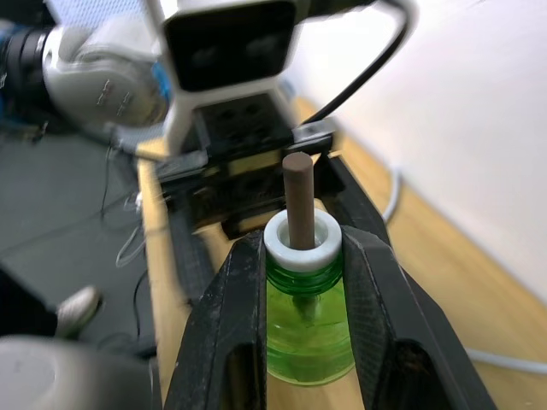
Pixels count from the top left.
**Work out how far the surface at (x=253, y=190) is from the surface at (x=358, y=252). [m]**
approximately 0.073 m

**What distance is there between the surface at (x=133, y=117) and the surface at (x=503, y=261) in m?**
approximately 0.355 m

**Check which of the surface at (x=358, y=252) and the surface at (x=133, y=117) is farther from the camera.**
the surface at (x=133, y=117)

